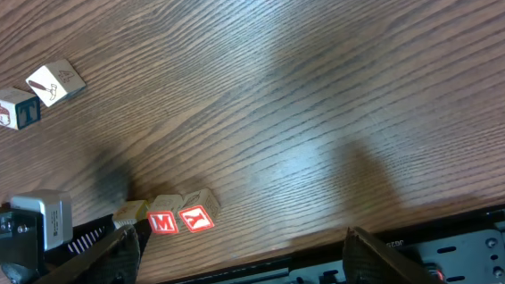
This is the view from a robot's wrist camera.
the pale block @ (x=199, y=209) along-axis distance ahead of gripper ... 0.166m
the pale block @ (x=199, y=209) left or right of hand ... Left
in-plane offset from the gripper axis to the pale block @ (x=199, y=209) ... Left 0.042m, then down 0.121m
